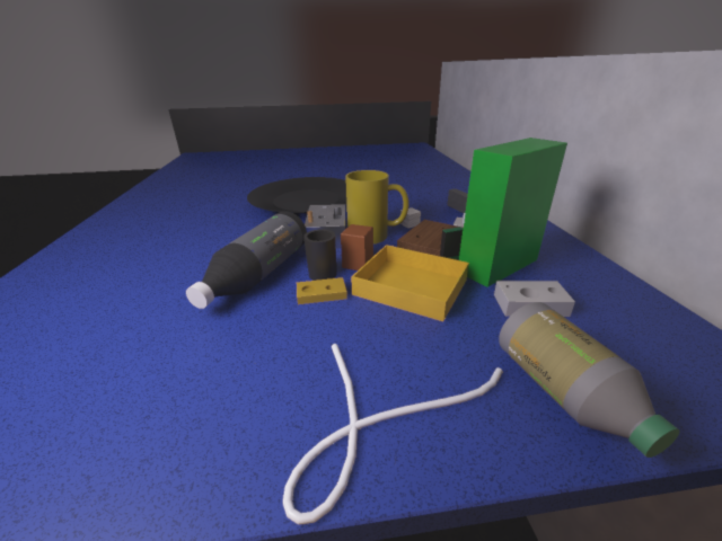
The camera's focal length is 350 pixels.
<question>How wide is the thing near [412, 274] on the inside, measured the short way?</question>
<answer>10.6 cm.</answer>
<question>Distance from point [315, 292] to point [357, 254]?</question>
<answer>9.6 cm.</answer>
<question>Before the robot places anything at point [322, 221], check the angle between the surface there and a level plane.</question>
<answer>1 deg.</answer>
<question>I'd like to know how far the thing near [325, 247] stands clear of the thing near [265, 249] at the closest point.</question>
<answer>3.6 cm.</answer>
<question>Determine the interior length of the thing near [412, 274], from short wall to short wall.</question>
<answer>12.6 cm.</answer>
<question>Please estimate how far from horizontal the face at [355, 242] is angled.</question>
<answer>89 deg.</answer>
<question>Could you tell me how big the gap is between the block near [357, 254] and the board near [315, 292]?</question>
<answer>4.3 cm.</answer>
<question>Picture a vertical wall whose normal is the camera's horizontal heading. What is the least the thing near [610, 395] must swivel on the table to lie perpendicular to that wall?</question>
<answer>19 deg.</answer>
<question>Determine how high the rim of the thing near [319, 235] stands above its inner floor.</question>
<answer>6.1 cm.</answer>
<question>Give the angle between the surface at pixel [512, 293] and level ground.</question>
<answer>3 deg.</answer>
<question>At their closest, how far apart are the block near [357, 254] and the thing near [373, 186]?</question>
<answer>5.1 cm.</answer>
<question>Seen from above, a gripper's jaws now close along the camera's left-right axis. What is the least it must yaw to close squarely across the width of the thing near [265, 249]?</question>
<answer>21 deg.</answer>
